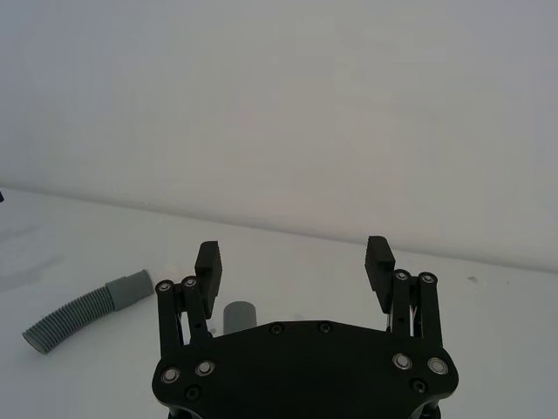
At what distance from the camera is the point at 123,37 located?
0.38 meters

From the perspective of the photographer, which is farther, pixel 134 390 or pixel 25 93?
pixel 25 93

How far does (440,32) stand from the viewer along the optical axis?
318 mm

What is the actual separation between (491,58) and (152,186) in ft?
1.39

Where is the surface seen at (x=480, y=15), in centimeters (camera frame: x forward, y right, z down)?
(30.4, 18.2, -17.4)

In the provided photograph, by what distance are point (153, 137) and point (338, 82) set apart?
9.45 inches

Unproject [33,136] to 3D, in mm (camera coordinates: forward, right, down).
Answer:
(492, -353, -106)

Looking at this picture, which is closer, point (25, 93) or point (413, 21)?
point (413, 21)

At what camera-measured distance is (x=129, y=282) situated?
0.33 m

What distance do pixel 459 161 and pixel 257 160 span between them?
23.0cm

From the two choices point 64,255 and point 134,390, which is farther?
point 64,255

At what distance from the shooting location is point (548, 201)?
14.76 inches

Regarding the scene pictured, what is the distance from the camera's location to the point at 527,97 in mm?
329

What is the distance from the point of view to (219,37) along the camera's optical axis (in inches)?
14.38

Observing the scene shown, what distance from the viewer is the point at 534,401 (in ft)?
0.85

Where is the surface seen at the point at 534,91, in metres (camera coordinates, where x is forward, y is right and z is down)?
(0.325, 0.245, -0.113)

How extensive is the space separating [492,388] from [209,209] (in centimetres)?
36.8

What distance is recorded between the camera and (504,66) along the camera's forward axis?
0.32 metres

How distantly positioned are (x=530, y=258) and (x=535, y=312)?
0.10 m

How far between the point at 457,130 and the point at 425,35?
0.10m

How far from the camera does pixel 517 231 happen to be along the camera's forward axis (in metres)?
0.40
